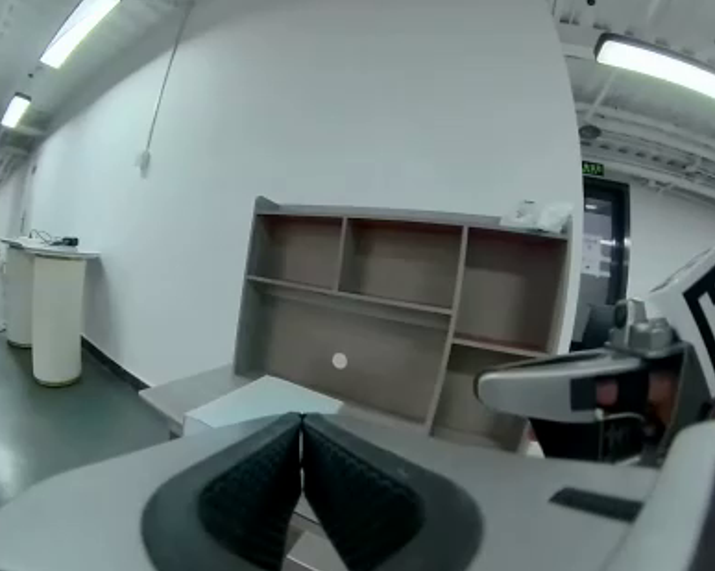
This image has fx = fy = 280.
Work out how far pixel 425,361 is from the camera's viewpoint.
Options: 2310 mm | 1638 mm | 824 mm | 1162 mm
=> 824 mm
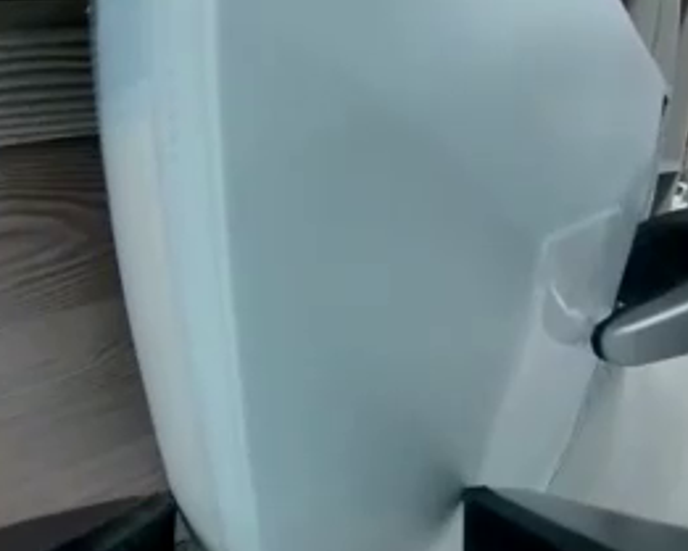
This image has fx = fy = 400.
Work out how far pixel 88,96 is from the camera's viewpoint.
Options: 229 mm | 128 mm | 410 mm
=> 128 mm
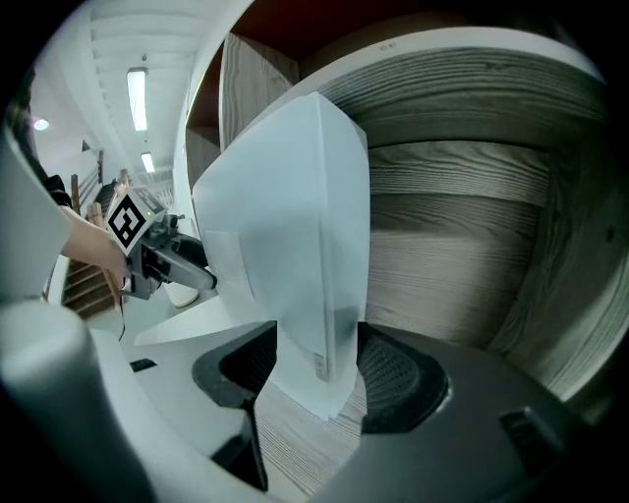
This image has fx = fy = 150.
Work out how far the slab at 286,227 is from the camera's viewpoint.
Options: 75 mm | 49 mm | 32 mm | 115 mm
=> 75 mm
